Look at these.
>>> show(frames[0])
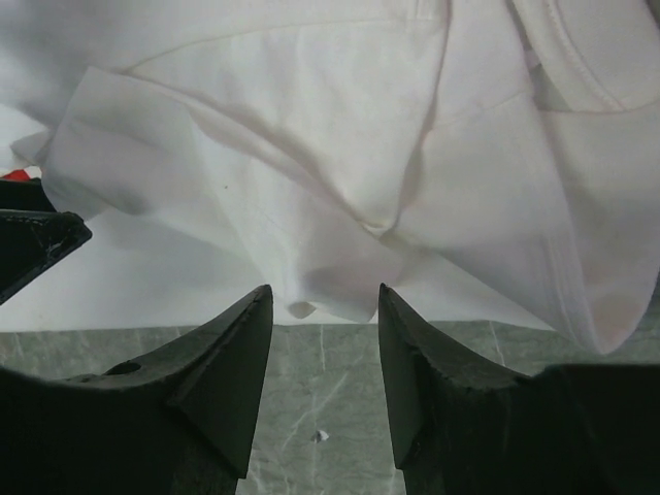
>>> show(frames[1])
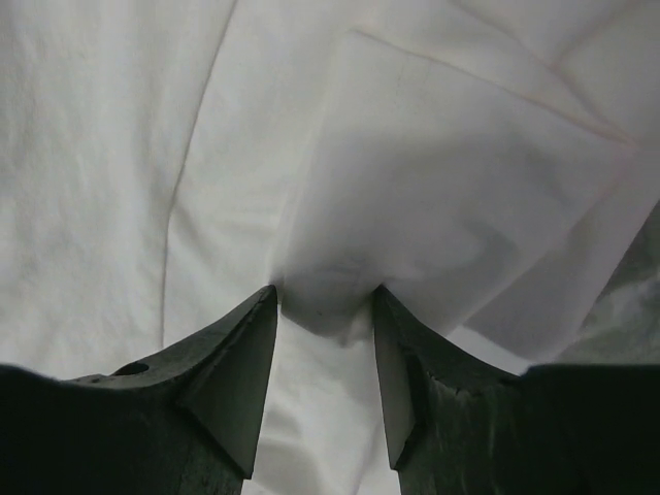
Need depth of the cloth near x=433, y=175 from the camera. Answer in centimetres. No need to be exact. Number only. 12
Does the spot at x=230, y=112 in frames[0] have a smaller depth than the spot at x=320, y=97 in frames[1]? No
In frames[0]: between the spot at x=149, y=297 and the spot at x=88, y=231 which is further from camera spot at x=149, y=297
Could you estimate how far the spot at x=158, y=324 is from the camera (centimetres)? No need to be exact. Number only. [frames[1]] 18
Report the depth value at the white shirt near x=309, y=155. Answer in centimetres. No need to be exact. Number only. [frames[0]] 18
